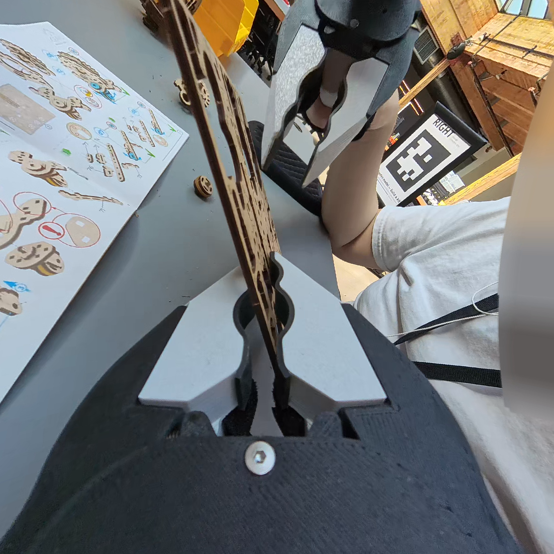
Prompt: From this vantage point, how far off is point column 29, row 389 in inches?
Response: 4.2 inches.

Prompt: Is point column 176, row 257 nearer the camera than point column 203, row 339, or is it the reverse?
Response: Point column 203, row 339.

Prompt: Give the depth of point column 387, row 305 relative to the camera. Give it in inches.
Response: 14.2 inches.

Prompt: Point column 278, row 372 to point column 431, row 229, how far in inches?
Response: 15.6 inches.

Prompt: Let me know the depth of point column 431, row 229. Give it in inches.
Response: 15.2 inches.

